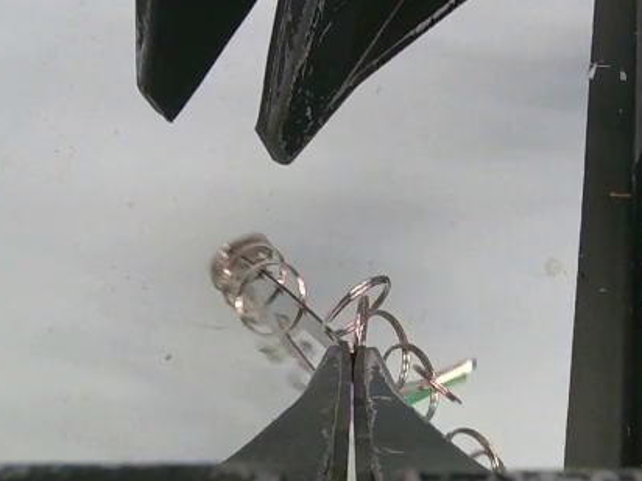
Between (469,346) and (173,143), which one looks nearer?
(469,346)

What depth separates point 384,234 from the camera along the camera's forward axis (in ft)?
1.40

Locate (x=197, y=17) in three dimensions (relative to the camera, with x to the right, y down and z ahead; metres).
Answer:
(-0.032, -0.058, 0.167)

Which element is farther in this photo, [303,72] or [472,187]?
[472,187]

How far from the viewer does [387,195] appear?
445 millimetres

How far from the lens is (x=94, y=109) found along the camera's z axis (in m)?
0.53

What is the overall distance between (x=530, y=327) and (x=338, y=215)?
15.4cm

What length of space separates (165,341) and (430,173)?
0.22m

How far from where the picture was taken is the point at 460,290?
0.40 meters

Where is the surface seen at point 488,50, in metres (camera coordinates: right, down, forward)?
(0.142, -0.159, 0.517)

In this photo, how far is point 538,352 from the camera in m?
0.37

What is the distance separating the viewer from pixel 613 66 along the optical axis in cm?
49.8

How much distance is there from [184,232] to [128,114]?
0.458 ft

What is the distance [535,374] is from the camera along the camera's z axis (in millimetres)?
359

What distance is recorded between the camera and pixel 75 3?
620 millimetres

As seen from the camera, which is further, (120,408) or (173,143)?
(173,143)

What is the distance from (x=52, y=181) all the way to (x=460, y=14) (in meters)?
0.37
